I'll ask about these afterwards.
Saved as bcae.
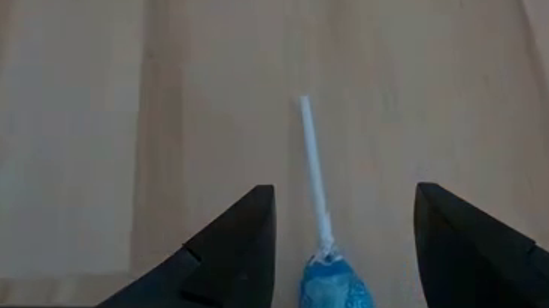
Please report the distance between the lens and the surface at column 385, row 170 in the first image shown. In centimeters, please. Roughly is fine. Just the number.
15
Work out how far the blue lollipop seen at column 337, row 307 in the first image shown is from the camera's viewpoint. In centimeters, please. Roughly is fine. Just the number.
12
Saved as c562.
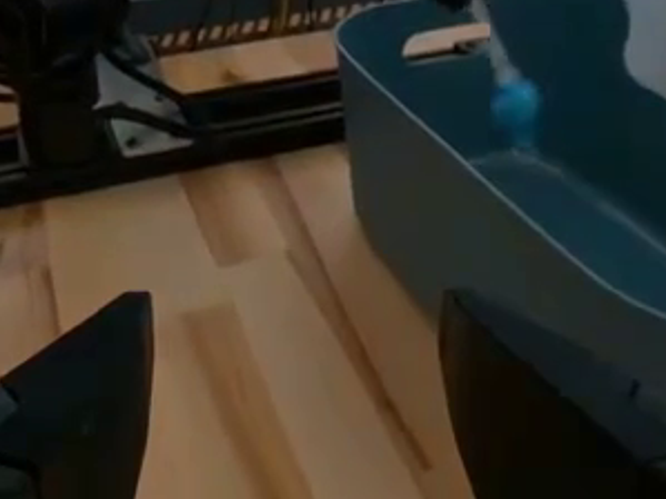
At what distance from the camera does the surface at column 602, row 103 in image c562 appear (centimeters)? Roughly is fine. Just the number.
47
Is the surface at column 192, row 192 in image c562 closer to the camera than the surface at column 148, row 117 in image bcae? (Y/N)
N
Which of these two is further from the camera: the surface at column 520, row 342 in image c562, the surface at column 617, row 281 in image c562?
surface at column 617, row 281 in image c562
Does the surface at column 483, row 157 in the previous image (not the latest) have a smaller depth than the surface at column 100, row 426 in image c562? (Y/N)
N
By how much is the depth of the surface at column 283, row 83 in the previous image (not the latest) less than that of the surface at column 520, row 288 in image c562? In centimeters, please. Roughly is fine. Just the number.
12
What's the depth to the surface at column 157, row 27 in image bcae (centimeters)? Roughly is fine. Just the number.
17
